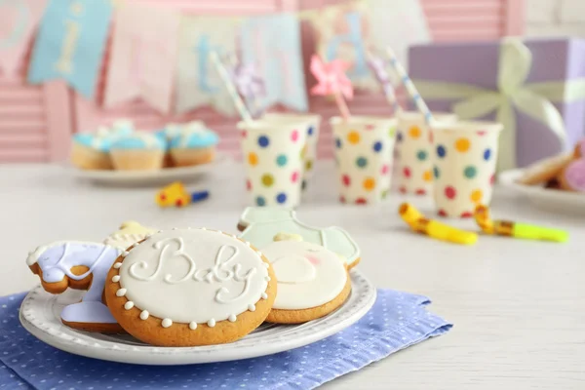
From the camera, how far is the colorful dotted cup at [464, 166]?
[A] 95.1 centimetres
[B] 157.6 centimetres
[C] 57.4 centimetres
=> [A] 95.1 centimetres
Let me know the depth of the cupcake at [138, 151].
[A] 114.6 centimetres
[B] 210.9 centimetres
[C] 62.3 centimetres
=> [A] 114.6 centimetres
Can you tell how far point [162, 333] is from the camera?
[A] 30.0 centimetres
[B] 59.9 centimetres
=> [B] 59.9 centimetres
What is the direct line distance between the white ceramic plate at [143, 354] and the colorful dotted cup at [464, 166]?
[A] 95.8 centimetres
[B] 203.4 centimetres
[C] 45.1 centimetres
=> [C] 45.1 centimetres
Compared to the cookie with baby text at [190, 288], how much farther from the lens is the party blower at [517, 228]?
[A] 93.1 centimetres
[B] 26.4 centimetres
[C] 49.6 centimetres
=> [B] 26.4 centimetres
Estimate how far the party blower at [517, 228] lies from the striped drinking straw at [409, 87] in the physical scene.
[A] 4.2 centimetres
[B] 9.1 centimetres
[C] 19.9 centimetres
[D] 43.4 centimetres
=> [C] 19.9 centimetres
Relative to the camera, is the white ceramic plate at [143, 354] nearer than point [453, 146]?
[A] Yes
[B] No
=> [A] Yes
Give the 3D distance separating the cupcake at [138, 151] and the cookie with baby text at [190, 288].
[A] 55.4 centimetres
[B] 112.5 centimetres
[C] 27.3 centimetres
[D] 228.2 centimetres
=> [A] 55.4 centimetres
